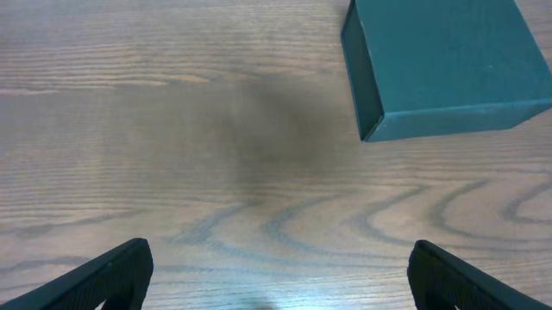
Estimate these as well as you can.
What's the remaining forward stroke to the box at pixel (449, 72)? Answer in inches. 10.0 in.
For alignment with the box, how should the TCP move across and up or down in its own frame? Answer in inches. Right by 7.7 in, then up by 0.7 in.
